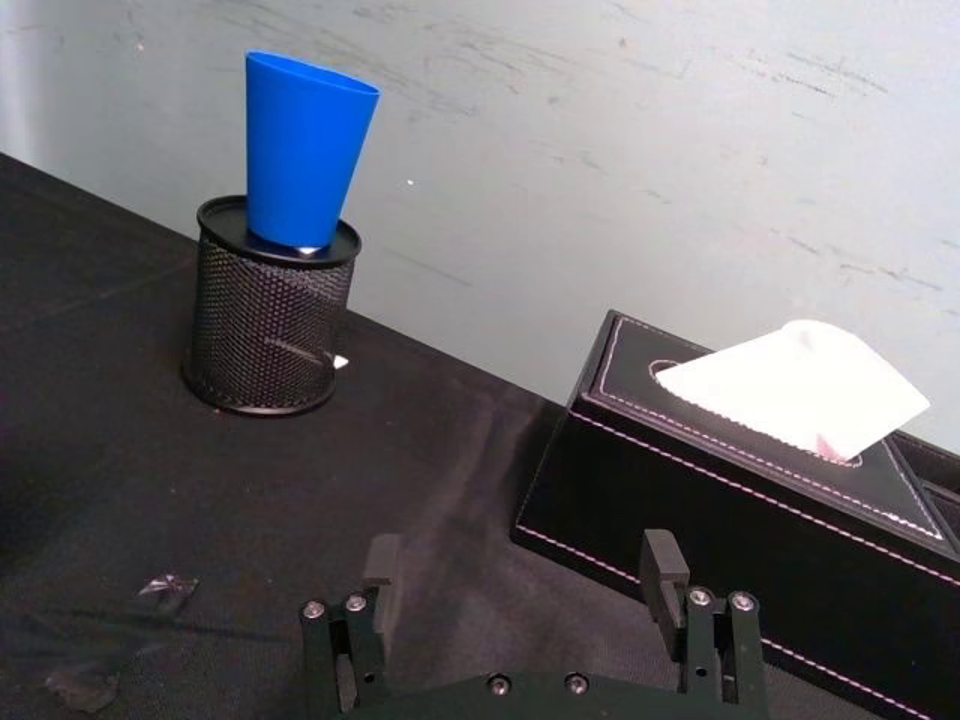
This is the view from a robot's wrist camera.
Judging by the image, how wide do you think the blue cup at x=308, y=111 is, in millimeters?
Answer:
I'd say 50 mm.
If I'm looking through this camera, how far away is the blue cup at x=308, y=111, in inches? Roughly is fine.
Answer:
Somewhere near 10 in.
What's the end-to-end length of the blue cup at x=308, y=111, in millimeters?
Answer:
That's around 93 mm.
